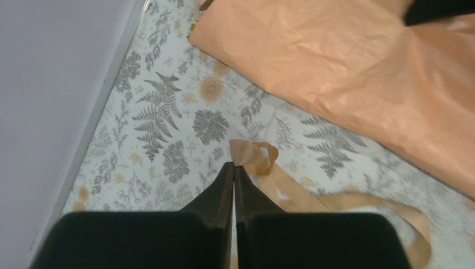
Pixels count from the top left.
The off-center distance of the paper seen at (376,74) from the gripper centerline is 17.8 centimeters right.
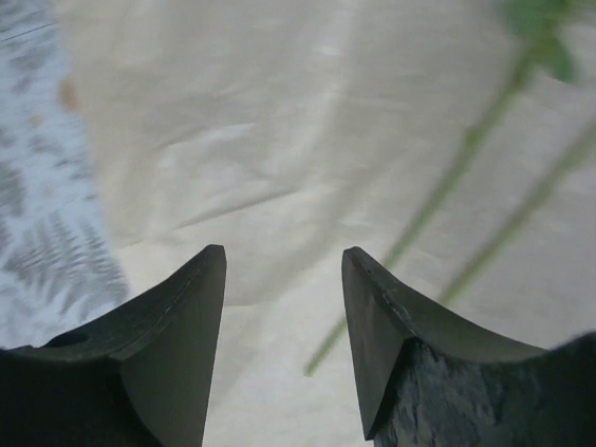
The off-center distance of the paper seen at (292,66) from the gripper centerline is 0.5 centimeters right.
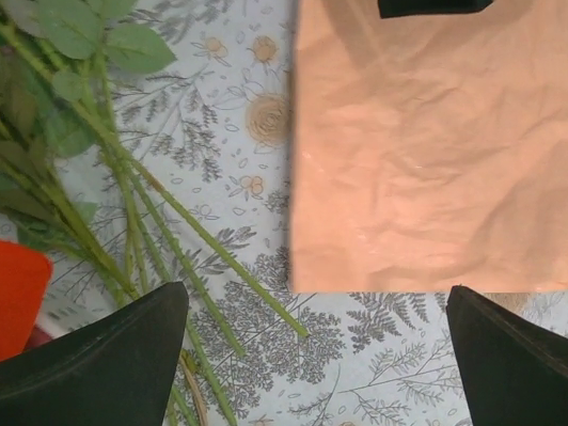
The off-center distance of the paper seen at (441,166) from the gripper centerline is 9.6 centimeters right.
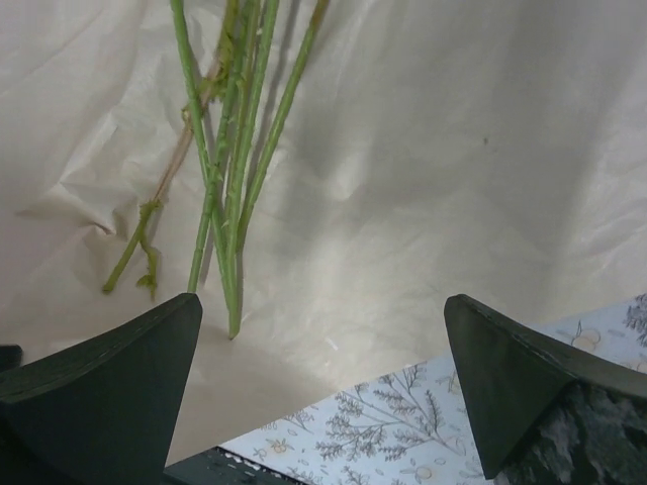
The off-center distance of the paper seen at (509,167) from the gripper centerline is 8.9 centimeters right.
